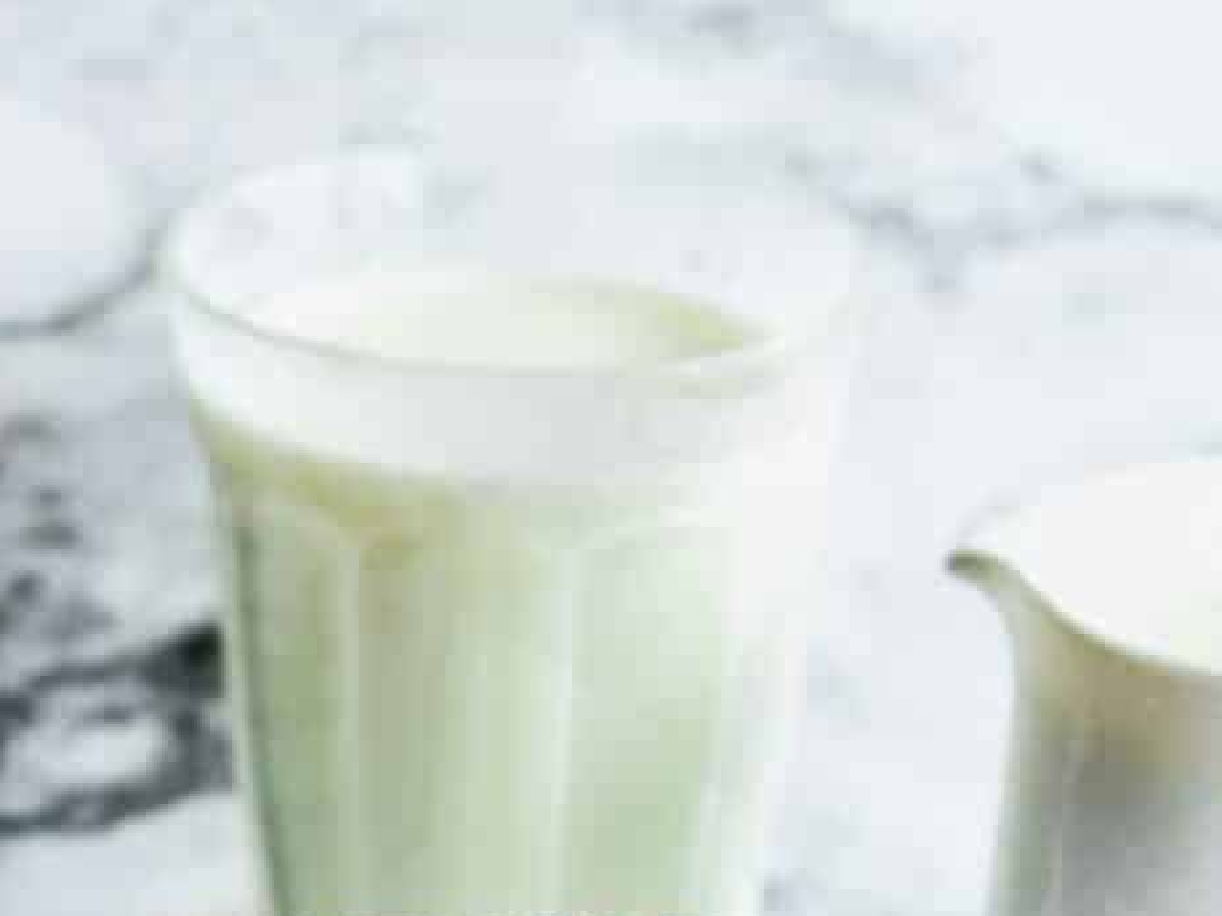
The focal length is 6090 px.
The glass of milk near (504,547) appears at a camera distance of 32 inches.
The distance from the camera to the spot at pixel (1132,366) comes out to 35 inches.
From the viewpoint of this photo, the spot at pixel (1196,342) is 35 inches away.
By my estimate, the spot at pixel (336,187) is 34 inches from the camera.
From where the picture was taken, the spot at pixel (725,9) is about 34 inches away.
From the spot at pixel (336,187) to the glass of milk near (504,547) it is 3 inches.
